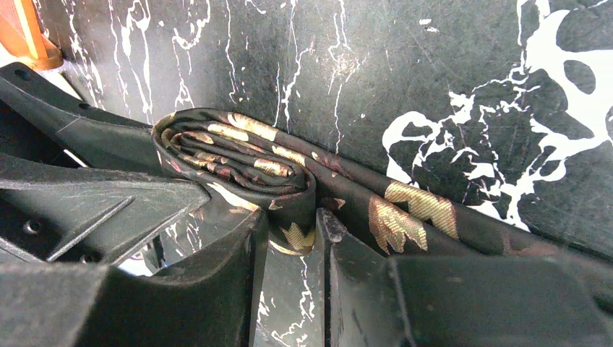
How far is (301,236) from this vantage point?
14.3 cm

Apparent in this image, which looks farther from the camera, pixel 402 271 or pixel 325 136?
pixel 325 136

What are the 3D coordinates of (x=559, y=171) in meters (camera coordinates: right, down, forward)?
(0.072, -0.001, 0.088)

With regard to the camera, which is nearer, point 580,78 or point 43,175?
point 580,78

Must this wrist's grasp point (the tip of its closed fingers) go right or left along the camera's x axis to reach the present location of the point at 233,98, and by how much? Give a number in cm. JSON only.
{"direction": "left", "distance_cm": 3.2}

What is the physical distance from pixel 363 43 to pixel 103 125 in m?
0.144

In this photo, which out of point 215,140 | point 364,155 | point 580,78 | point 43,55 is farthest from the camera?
point 43,55

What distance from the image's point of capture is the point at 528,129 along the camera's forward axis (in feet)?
0.292

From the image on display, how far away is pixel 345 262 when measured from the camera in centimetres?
8.1

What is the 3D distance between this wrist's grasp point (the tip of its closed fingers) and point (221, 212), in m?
0.034

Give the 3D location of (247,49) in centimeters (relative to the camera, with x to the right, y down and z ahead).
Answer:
(-2.8, -6.1, 14.9)

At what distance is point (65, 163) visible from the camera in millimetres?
179

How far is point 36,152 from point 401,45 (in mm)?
192

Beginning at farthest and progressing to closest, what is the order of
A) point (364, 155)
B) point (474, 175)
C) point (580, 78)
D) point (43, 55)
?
1. point (43, 55)
2. point (364, 155)
3. point (474, 175)
4. point (580, 78)

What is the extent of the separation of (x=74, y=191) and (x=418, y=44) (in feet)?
0.515

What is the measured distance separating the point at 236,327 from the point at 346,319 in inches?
1.61

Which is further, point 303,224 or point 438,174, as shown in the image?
point 303,224

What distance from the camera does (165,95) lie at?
0.709ft

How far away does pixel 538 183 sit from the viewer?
92mm

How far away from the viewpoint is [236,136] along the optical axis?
164 mm

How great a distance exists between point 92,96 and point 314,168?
29.0cm

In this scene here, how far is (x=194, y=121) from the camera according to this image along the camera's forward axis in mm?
173

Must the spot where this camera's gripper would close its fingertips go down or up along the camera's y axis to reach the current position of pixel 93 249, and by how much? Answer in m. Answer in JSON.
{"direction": "down", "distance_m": 0.020}

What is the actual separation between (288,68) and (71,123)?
12.7 cm

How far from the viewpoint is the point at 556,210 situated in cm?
9.2

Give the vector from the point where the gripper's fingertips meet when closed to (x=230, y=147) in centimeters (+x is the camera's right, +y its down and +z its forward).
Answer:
(-3.1, -3.3, 0.9)

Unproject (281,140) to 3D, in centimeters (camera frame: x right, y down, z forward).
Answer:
(-1.2, -1.7, 15.1)
